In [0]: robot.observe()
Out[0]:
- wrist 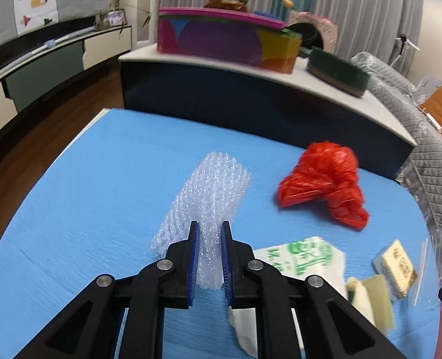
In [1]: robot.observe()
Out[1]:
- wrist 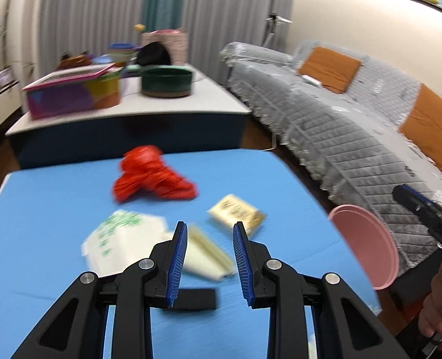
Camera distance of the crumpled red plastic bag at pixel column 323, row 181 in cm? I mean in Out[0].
Approximately 20.0 centimetres.
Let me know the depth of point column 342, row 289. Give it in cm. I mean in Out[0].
Approximately 12.1 centimetres.
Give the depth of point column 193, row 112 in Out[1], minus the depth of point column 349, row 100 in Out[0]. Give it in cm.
11.8 centimetres.
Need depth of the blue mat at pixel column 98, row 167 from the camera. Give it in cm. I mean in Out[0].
Approximately 22.0 centimetres.
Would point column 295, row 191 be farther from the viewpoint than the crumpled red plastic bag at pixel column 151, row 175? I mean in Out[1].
Yes.
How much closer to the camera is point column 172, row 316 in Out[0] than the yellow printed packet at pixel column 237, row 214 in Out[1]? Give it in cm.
16.1 centimetres.
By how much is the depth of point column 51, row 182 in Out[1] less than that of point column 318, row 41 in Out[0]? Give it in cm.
20.9 centimetres.
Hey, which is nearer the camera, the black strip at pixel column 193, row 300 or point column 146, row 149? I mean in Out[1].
The black strip at pixel column 193, row 300.
